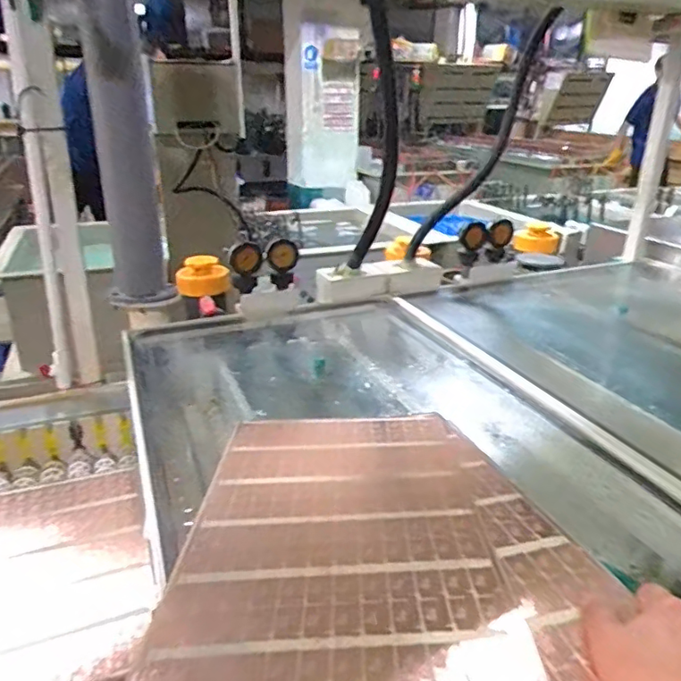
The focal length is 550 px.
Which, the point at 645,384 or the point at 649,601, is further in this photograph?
the point at 645,384

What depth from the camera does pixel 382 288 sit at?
1.391 m

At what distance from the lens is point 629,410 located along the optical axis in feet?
3.096

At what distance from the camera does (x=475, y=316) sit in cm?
131.4

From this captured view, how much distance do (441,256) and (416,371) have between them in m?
1.983

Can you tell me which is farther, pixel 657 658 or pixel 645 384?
pixel 645 384

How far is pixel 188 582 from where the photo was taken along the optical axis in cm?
51.3

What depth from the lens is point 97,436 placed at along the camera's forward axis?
109.0 cm

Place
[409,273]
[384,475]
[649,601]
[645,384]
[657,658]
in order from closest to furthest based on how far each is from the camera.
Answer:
[657,658] < [649,601] < [384,475] < [645,384] < [409,273]

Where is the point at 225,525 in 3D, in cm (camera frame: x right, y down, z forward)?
(-12.1, 19.6, 58.4)

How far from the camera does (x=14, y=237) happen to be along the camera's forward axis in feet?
7.744

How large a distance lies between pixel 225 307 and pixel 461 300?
0.602 m

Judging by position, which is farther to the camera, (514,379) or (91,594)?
(514,379)

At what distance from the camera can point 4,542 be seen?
2.764ft

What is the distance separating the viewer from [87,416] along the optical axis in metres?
1.087

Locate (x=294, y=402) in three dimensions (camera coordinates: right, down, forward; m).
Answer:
(-0.086, 0.116, 1.031)

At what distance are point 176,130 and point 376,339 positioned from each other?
3.972 feet

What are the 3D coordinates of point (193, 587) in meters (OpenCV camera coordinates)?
(-0.132, 0.222, 0.496)

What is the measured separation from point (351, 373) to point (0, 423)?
0.662m

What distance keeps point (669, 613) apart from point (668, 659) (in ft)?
0.120

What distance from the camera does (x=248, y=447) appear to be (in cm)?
75.1

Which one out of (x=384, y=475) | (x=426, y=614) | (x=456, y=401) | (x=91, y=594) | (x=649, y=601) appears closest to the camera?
(x=649, y=601)

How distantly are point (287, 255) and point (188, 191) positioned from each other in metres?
1.135
